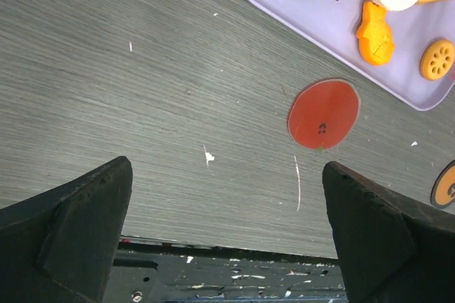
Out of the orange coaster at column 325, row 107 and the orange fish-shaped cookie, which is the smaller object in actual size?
orange fish-shaped cookie
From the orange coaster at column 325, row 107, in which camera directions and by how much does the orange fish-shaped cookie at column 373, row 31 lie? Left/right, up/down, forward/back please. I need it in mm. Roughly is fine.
right 32 / up 67 / back 39
